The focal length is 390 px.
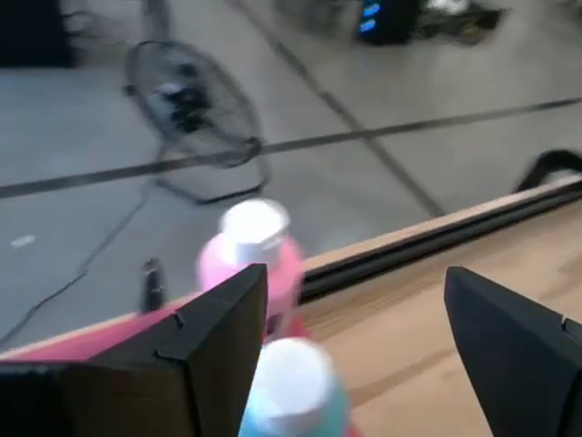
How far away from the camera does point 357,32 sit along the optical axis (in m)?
3.363

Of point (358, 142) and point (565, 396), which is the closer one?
point (565, 396)

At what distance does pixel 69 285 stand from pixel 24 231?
0.321m

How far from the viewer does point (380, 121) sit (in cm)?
234.1

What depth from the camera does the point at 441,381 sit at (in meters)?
0.304

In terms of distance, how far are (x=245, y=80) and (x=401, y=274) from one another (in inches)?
92.98

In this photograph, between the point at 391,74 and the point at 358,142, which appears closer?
the point at 358,142

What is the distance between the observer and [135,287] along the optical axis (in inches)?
52.80

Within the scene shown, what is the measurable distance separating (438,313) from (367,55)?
3131 millimetres

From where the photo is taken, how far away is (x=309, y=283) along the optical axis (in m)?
0.343

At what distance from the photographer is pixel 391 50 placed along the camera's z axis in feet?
10.642

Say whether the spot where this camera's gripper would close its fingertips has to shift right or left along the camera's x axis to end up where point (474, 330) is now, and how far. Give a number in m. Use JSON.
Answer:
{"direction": "right", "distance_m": 0.022}

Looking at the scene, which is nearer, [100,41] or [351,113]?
[351,113]

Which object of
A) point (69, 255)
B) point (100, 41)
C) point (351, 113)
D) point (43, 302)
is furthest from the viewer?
point (100, 41)

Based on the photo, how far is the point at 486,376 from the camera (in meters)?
0.082

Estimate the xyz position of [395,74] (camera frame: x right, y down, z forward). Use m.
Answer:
(0.796, -1.084, 2.903)

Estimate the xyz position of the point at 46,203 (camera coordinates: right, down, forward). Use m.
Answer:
(-0.924, -0.057, 1.579)

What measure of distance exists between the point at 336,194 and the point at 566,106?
7.843 feet

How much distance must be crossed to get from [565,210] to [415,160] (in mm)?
1651

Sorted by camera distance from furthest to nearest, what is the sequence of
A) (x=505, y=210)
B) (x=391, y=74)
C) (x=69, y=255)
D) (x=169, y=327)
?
(x=391, y=74)
(x=69, y=255)
(x=505, y=210)
(x=169, y=327)

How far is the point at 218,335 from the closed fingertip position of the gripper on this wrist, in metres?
0.051

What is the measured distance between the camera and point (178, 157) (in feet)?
6.118

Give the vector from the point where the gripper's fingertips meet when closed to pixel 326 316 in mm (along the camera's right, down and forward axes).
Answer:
(11, 64, 230)

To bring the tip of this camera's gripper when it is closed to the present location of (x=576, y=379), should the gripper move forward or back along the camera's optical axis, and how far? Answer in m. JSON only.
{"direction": "back", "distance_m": 0.053}

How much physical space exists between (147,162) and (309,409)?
1841 mm

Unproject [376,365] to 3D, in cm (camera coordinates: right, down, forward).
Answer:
(6.9, 11.8, 30.8)

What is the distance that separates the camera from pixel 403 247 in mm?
388
